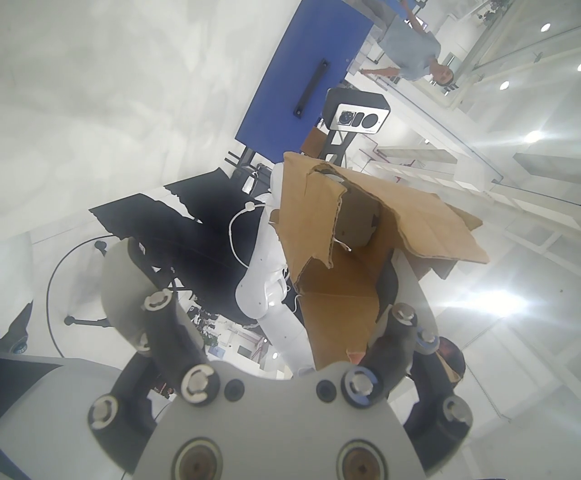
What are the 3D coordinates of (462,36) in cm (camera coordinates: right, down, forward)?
(416.4, -468.8, 442.0)

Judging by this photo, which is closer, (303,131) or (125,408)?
(125,408)

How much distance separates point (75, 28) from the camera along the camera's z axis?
0.118 metres

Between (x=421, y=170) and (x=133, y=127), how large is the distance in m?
7.861

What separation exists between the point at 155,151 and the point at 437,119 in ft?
22.223

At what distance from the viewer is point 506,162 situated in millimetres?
4945

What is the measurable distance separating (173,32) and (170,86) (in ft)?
0.176

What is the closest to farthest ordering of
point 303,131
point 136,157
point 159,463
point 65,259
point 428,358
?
1. point 159,463
2. point 428,358
3. point 136,157
4. point 303,131
5. point 65,259

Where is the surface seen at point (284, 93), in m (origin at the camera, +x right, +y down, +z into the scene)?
(0.006, -0.354, 0.518)

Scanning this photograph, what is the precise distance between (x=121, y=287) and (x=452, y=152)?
23.490 ft

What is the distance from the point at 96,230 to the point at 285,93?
1.396m

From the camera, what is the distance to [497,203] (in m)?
5.339

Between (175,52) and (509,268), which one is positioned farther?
(509,268)

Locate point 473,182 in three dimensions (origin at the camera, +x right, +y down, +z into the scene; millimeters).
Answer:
(4907, -1464, 5330)

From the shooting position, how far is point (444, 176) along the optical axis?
19.202 feet

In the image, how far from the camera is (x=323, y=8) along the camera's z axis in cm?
45.2

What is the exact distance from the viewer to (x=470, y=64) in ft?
14.709

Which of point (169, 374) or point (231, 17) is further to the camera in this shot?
point (231, 17)

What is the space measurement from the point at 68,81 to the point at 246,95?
1.251ft

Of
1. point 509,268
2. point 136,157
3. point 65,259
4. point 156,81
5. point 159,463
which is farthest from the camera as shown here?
point 509,268

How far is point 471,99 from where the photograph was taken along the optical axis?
498.4cm

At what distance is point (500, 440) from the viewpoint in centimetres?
317.0

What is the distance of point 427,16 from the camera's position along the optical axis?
4379mm
